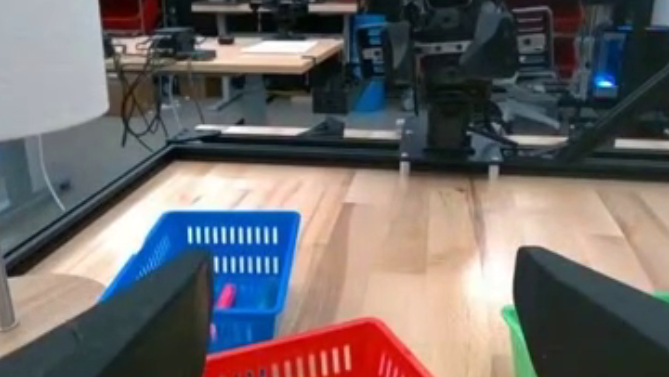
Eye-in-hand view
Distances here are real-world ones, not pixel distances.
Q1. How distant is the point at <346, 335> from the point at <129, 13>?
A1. Looks like 4.83 m.

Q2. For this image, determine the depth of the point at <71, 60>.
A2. 0.31 m or so.

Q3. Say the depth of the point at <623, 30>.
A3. Roughly 4.18 m from the viewpoint.

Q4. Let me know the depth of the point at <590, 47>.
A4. Somewhere near 4.20 m.

